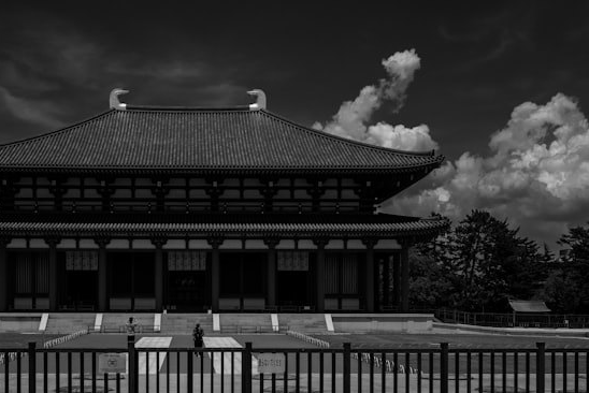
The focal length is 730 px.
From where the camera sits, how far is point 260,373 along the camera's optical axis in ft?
34.0

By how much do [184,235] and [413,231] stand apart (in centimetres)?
1357

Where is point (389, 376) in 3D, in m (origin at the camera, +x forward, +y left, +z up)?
(16.98, -2.16, -4.15)

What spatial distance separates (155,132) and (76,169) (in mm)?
8384

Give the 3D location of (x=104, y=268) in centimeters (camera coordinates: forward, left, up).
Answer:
(4199, 1113, -426)

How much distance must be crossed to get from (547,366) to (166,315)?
23553 millimetres

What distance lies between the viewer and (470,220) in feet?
235

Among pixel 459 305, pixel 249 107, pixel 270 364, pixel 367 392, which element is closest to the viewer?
pixel 270 364

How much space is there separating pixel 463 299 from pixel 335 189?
2530 cm

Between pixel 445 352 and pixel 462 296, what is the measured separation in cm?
5941

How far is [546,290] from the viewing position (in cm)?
6867

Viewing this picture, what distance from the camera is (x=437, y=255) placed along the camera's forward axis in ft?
241

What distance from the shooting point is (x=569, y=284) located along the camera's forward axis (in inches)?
2647

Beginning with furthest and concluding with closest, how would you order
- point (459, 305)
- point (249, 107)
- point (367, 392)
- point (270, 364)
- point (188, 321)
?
point (459, 305), point (249, 107), point (188, 321), point (367, 392), point (270, 364)

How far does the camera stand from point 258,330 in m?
38.9

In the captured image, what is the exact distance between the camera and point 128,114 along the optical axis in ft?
173

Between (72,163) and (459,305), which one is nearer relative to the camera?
(72,163)

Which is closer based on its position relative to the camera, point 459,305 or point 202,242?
point 202,242

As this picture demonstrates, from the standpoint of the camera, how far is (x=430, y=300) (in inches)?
2652

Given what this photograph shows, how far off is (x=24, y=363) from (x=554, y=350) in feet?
46.4

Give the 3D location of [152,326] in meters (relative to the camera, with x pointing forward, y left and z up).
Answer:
(37.60, 7.46, -6.85)

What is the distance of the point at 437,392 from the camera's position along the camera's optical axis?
13.7 meters

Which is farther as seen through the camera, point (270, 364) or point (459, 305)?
point (459, 305)
